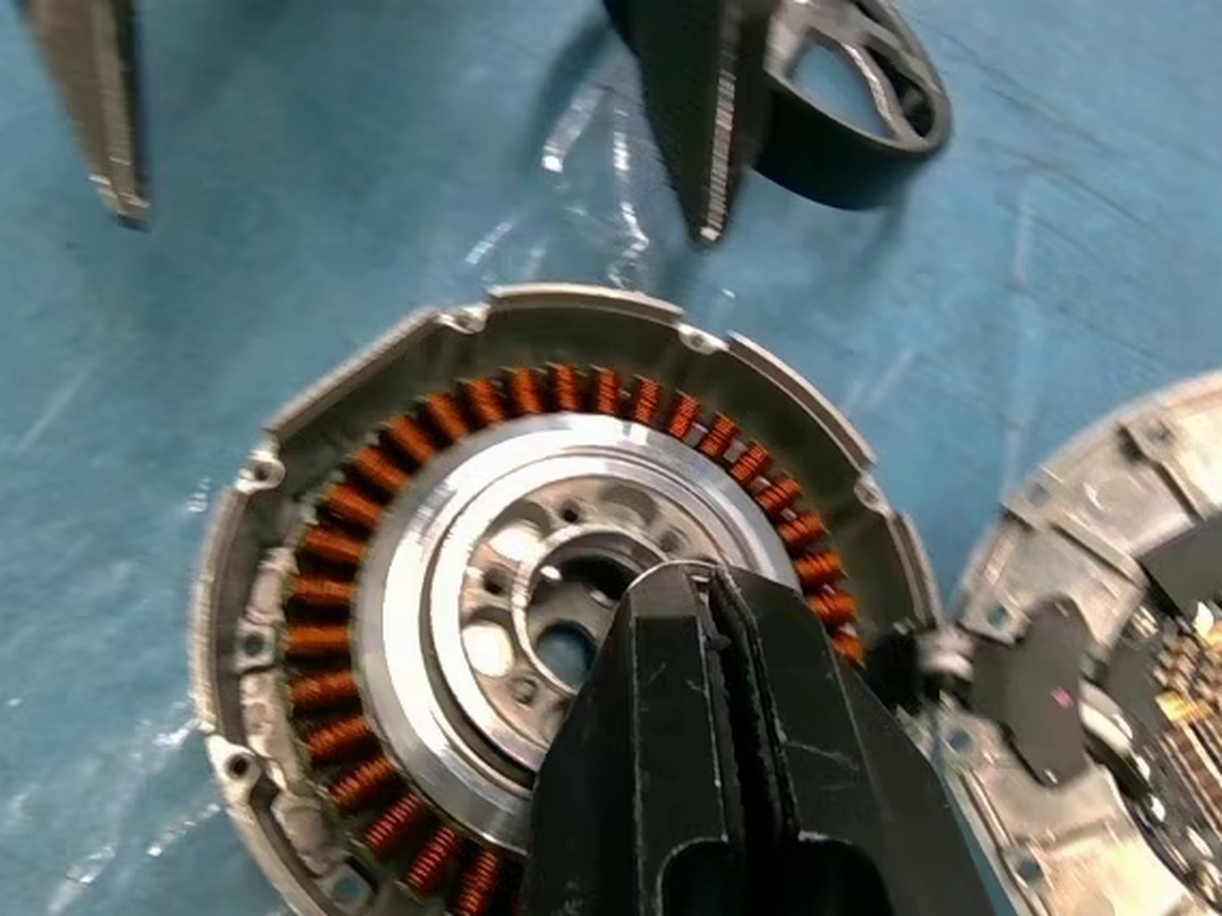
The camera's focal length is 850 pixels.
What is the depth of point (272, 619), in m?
0.10
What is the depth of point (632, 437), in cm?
12.1
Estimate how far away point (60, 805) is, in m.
0.11
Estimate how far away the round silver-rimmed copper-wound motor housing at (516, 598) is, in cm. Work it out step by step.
Actual size ≈ 9.3 cm
Edge pixels: (251, 846), (774, 359)
Apparent size = √((774 - 251)² + (846 - 359)²) = 715 px
Depth = focal length × actual size / apparent size = 850 × 9.3 / 715 = 11.1 cm
